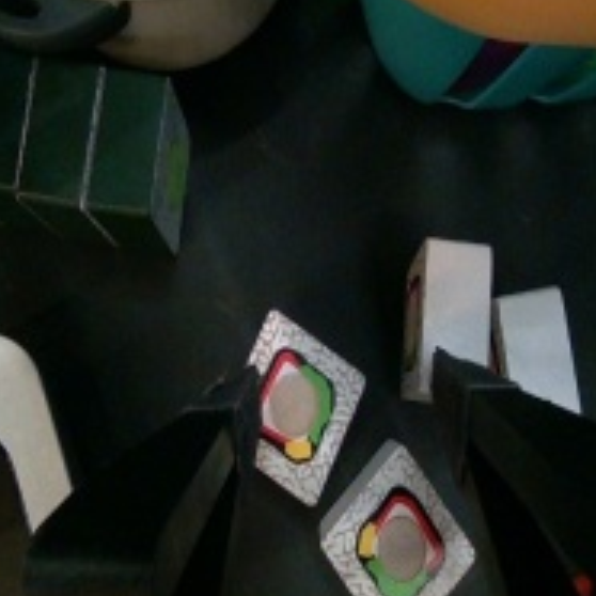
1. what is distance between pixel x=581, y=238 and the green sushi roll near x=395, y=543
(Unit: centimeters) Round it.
12 centimeters
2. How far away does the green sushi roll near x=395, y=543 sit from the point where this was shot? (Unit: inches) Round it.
6 inches
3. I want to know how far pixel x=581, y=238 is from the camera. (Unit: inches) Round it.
8 inches
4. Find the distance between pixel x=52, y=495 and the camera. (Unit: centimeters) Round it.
16 centimeters
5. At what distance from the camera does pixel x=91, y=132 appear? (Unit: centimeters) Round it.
17 centimeters
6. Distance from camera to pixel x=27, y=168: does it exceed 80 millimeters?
yes
